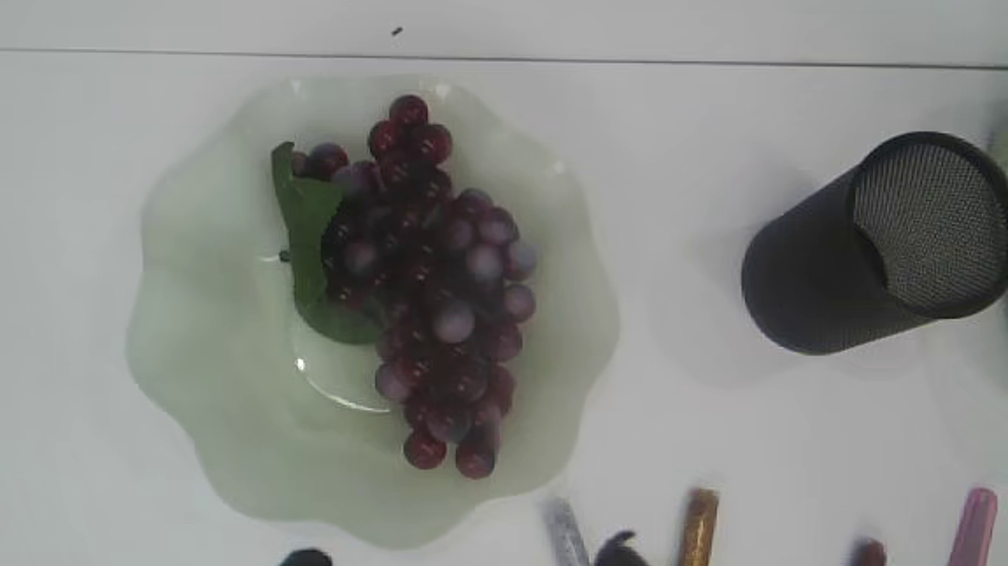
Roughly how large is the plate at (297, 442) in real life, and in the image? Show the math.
Actual span ≈ 21.3 cm
Edge pixels: (142, 280), (617, 337)
Apparent span = √((617 − 142)² + (337 − 280)²) = 478 px
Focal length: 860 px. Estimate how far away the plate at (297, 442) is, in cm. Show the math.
Distance from the camera = focal length × actual span / apparent span = 860 × 21.3 / 478 = 38.3 cm
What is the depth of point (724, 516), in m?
0.445
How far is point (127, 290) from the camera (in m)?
0.429
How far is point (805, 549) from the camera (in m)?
0.448
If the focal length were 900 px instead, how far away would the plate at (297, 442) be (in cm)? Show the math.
Distance from the camera = focal length × actual span / apparent span = 900 × 21.3 / 478 = 40.1 cm
